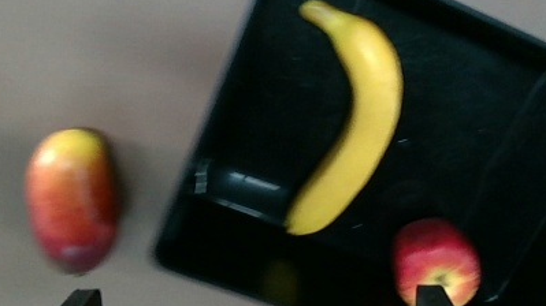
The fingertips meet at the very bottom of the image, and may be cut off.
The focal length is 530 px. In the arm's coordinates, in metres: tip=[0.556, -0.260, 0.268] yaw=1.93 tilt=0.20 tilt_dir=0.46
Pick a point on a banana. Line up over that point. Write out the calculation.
Banana: pixel (366, 52)
Spot straight below the gripper: (275, 78)
Gap right in the image: about 0.068 m
Gap up in the image: about 0.027 m
Image right, in the arm's axes = (cos(yaw), sin(yaw)) = (cos(1.93), sin(1.93)) = (-0.352, 0.936)
Image up, in the arm's axes = (-sin(yaw), cos(yaw)) = (-0.936, -0.352)
Move = gap right * image right + gap up * image up = 0.068 * (-0.352, 0.936) + 0.027 * (-0.936, -0.352) = (-0.049, 0.054) m
Goal = tip + move = (0.556, -0.260) + (-0.049, 0.054) = (0.507, -0.206) m
Length of the move = sqrt((-0.049)^2 + 0.054^2) = 0.073 m
Lined up before the move (within 0.02 m)? 0.073 >= 0.02, so no
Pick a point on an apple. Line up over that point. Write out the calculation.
Apple: pixel (433, 253)
Spot straight below the gripper: (275, 78)
Gap right in the image: about 0.120 m
Gap up in the image: about -0.129 m
Image right, in the arm's axes = (cos(yaw), sin(yaw)) = (cos(1.93), sin(1.93)) = (-0.352, 0.936)
Image up, in the arm's axes = (-sin(yaw), cos(yaw)) = (-0.936, -0.352)
Move = gap right * image right + gap up * image up = 0.120 * (-0.352, 0.936) + (-0.129) * (-0.936, -0.352) = (0.079, 0.158) m
Goal = tip + move = (0.556, -0.260) + (0.079, 0.158) = (0.635, -0.102) m
Length of the move = sqrt(0.079^2 + 0.158^2) = 0.177 m
Lined up before the move (within 0.02 m)? 0.177 >= 0.02, so no
